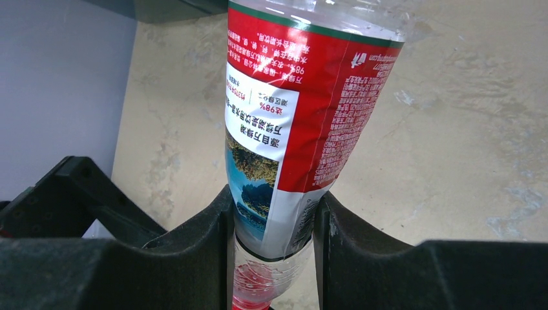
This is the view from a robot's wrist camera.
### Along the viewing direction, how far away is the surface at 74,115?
The surface at 74,115 sits about 61.9 cm away.

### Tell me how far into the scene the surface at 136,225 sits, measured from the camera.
Maybe 20.6 cm.

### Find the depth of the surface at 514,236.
Looks like 28.1 cm.

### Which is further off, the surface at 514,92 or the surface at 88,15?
The surface at 88,15.

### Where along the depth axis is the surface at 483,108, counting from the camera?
Maybe 29.4 cm.

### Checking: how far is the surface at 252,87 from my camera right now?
It's roughly 8.0 cm from the lens.

